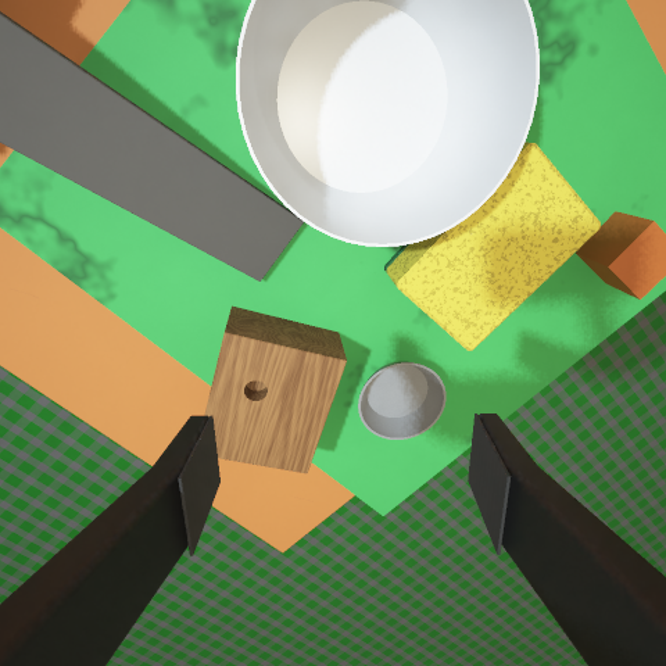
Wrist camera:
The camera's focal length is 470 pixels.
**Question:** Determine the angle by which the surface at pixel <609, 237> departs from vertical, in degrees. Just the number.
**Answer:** 0

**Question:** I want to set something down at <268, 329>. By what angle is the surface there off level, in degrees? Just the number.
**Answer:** 90

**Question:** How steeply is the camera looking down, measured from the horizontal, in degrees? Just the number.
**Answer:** 66

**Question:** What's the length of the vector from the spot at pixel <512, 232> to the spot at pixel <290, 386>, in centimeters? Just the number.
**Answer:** 14.3

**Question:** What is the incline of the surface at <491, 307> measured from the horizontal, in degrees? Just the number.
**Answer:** 0

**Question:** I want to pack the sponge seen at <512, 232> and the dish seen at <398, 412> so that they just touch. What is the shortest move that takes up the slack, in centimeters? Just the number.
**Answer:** 2.5

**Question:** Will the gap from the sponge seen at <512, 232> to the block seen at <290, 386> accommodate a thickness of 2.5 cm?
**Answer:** yes

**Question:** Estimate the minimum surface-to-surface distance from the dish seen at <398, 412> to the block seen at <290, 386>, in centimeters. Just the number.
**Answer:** 2.1

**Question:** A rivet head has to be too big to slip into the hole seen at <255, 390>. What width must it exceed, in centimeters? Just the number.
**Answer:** 1.3

